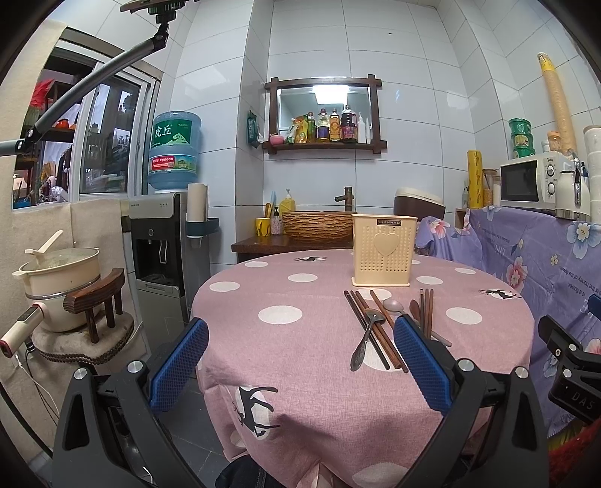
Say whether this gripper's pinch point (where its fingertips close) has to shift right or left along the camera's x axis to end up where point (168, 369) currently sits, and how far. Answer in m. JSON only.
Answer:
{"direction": "left", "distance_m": 0.050}

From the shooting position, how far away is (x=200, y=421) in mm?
668

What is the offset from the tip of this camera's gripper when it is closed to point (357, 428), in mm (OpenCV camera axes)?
(50, 121, 25)

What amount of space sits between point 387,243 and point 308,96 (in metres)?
1.326

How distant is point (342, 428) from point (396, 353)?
12.2 cm

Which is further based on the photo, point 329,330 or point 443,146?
point 443,146

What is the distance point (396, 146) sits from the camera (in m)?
1.255

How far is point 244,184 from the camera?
117.1cm

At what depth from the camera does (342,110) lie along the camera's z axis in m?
1.253

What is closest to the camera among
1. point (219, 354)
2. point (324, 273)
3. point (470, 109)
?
point (219, 354)

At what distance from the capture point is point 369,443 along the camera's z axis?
151 millimetres

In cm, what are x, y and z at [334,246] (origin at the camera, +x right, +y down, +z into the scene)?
(14.4, -2.5, 98.7)

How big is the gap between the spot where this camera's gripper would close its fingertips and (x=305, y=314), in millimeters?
248

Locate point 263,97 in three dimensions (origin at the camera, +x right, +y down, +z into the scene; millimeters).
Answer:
(-254, -1036, 1279)

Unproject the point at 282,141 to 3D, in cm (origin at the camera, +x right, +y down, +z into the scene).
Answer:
(-11.1, -67.5, 128.6)

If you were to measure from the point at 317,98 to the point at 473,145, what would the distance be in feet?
3.707

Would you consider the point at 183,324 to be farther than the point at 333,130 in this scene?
No

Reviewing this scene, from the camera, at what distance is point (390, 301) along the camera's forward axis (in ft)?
1.222

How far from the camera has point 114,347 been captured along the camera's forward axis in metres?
0.381

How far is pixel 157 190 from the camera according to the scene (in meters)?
0.926

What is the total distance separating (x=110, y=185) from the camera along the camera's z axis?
0.809 meters

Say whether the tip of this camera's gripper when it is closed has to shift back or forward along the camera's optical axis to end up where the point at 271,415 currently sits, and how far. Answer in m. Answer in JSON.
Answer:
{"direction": "forward", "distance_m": 0.045}

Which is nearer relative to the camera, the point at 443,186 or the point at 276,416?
the point at 276,416

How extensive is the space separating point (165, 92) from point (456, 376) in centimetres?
162.7

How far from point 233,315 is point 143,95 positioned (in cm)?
131.6

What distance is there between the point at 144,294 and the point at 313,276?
0.908 metres

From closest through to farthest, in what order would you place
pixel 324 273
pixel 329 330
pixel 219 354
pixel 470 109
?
pixel 219 354
pixel 329 330
pixel 324 273
pixel 470 109
